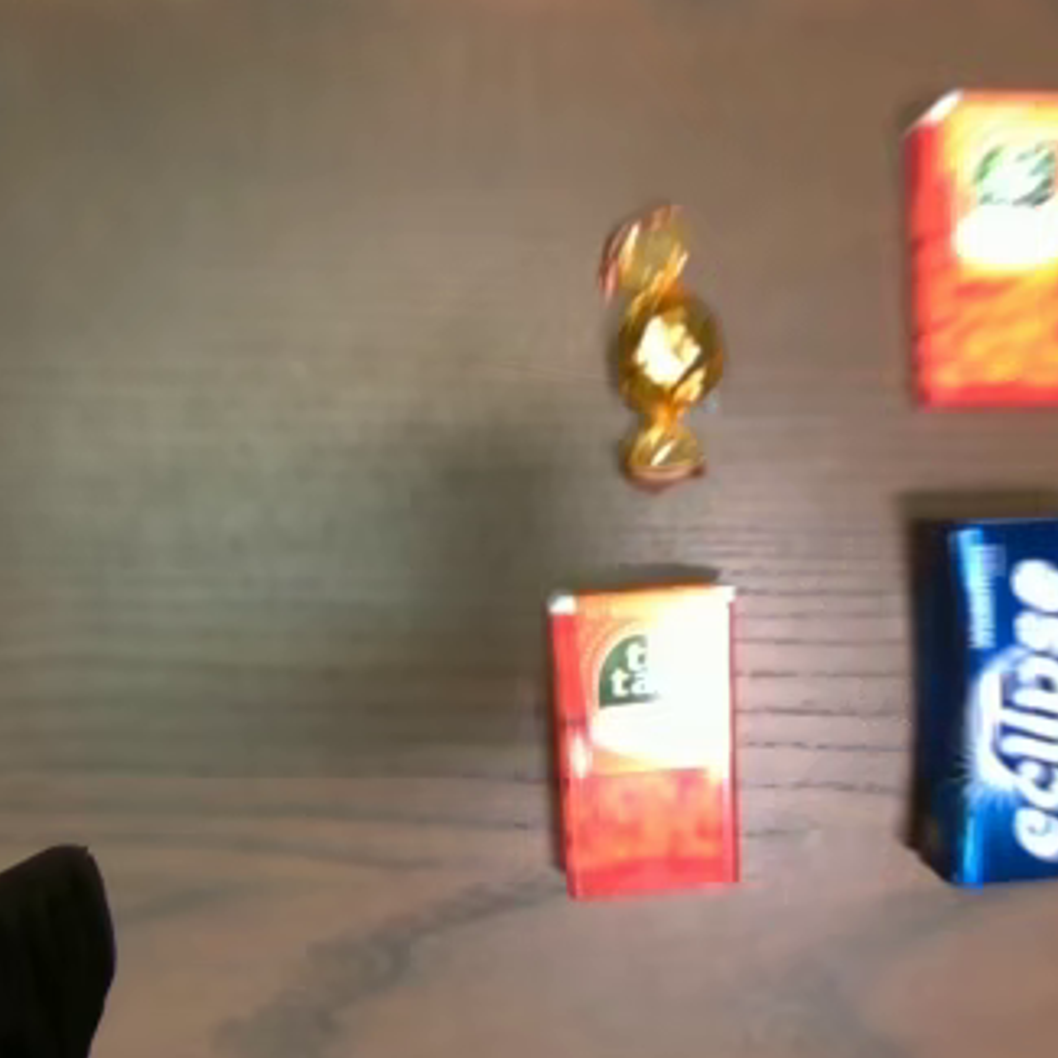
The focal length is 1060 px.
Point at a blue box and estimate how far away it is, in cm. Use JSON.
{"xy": [1017, 701], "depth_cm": 21.0}
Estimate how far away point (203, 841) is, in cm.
21.9
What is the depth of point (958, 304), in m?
0.23
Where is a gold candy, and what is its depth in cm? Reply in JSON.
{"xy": [668, 349], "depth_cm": 21.7}
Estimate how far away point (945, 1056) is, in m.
0.24
